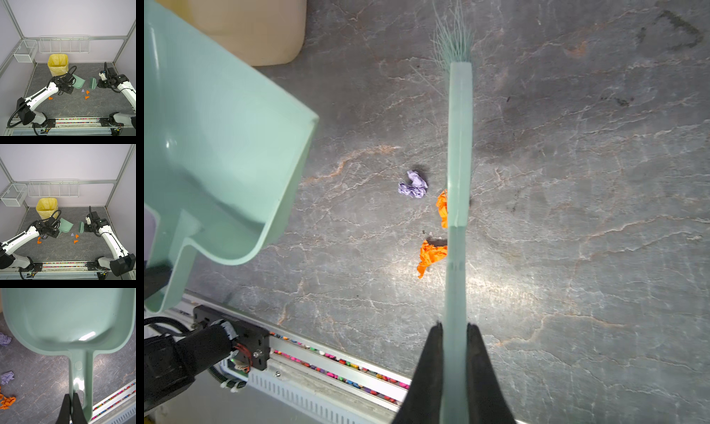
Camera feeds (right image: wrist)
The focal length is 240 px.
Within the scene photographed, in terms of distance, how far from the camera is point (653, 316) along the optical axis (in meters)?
0.218

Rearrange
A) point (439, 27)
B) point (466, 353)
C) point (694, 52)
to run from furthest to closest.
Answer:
point (439, 27) > point (694, 52) > point (466, 353)

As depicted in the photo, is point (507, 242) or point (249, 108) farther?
point (507, 242)

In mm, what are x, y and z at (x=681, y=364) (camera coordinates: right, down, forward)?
(252, 143, 214)

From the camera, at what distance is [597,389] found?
0.249 metres

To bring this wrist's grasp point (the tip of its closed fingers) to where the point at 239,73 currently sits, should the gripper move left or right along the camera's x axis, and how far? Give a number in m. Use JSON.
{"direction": "left", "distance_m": 0.138}

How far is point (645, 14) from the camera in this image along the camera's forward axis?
0.193 m

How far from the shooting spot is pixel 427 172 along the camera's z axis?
301 mm

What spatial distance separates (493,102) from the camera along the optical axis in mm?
258

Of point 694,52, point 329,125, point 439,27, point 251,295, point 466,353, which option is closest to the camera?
point 466,353

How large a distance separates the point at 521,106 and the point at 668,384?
30.7 cm

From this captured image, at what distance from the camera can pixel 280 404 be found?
476mm

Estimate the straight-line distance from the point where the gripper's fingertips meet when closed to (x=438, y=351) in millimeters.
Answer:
18

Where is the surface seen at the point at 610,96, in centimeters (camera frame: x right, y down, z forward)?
(18.0, -10.6, 21.2)

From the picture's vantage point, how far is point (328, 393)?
1.379 ft

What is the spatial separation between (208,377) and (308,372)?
29.1 centimetres

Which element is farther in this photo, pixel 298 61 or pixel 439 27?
pixel 298 61

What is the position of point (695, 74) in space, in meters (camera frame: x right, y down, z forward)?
(0.239, -0.115, 0.183)

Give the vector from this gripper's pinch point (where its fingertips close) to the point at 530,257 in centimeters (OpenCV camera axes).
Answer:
(10.9, 0.1, 16.6)

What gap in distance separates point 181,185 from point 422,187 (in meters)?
0.215

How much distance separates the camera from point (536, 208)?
0.827 feet

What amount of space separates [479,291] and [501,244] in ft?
0.206

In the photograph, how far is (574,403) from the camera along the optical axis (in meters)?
0.261

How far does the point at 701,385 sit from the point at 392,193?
1.253ft

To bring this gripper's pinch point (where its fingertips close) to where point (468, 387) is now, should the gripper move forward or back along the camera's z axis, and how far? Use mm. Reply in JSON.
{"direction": "back", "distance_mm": 32}

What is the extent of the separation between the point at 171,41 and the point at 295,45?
189mm

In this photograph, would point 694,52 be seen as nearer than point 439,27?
Yes
